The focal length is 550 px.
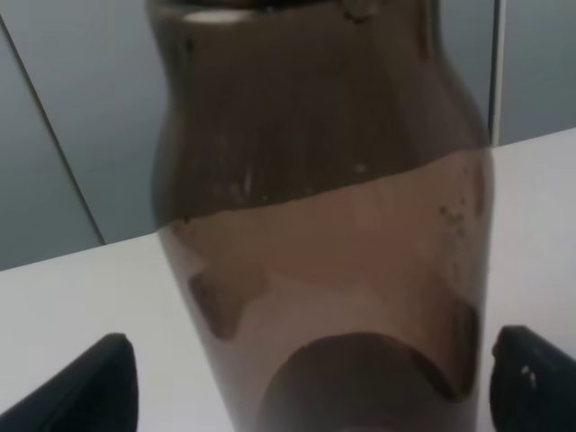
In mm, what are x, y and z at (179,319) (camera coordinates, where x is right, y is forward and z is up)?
(-61, 310, -60)

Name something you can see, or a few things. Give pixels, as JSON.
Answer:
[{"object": "bottle", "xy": [324, 226]}]

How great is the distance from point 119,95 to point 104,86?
13mm

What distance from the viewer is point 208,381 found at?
272 mm

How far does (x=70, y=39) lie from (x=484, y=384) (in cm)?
37.5

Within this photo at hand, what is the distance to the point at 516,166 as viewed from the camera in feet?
1.221

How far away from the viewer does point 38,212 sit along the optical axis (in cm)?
50.3

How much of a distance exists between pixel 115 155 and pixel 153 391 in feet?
0.883

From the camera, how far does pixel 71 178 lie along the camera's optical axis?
493mm

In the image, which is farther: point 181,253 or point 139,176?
point 139,176

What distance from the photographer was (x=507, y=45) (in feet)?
1.555

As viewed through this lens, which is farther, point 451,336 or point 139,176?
point 139,176

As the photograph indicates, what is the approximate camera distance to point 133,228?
0.531 metres

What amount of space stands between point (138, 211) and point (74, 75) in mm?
139

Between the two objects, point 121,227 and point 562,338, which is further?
point 121,227

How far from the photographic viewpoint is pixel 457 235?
12.77 inches

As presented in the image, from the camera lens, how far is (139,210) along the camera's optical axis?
52.2 cm

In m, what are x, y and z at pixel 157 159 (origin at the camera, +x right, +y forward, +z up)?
(-0.111, 0.470, 0.045)
